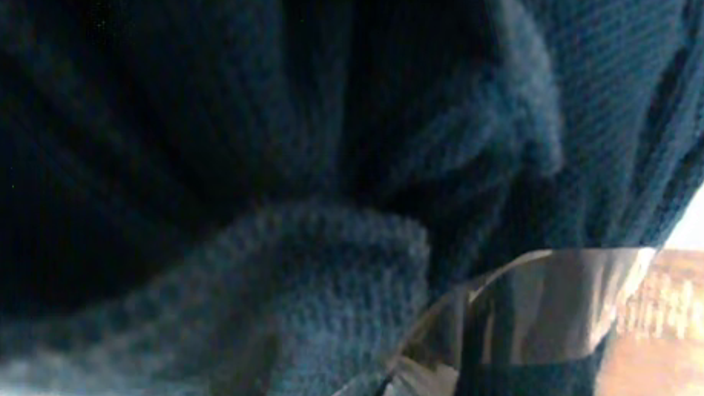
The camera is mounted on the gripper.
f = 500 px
- Checking: how far is the point at column 312, row 369 from my camera right now?
- 7.8 centimeters.
- Range to the point at column 638, row 338?
- 18.3 centimeters.
- camera to the point at column 641, row 304 distance pls
- 18.0 centimeters.
- What is the distance between the camera and the point at column 319, row 254?
- 7.7 centimeters.
- Measure the straight-line distance from the point at column 641, row 304 to the point at column 319, row 254.
- 15.8 centimeters.
- Need depth of the point at column 270, row 339 from the camera.
- 7.7 centimeters.
- what depth is the point at column 660, row 372 at
- 18.2 centimeters.
